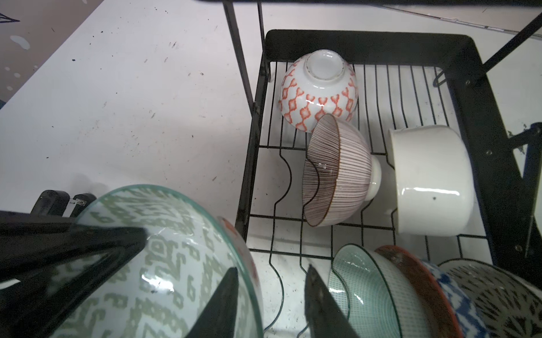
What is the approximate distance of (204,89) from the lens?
339 mm

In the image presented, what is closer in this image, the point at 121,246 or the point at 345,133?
the point at 121,246

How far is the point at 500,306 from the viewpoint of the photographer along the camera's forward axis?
0.181 m

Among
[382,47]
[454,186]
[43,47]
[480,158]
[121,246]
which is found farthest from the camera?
[43,47]

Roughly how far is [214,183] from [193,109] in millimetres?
130

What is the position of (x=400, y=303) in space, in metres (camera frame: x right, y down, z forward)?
(0.088, 0.085, 0.133)

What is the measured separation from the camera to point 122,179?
293 millimetres

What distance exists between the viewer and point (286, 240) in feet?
0.818

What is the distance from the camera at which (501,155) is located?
0.209 meters

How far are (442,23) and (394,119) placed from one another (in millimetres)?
253

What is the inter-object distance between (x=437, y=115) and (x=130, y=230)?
1.288 ft

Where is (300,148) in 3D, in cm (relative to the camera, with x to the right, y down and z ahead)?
(4.0, -2.6, 26.2)

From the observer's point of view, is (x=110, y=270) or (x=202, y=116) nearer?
(x=110, y=270)

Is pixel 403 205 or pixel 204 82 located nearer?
pixel 403 205

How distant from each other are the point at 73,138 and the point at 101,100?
2.98 inches

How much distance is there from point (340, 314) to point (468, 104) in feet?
1.065

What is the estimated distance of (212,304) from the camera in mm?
70

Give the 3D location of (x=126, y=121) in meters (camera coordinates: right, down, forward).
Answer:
(-0.244, -0.075, 0.326)

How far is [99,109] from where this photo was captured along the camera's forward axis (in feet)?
1.110

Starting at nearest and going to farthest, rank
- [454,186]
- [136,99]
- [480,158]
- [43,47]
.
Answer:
1. [454,186]
2. [480,158]
3. [136,99]
4. [43,47]

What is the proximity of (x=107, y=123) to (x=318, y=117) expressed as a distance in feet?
1.136

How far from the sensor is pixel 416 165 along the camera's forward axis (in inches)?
6.46

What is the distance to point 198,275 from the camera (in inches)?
5.27
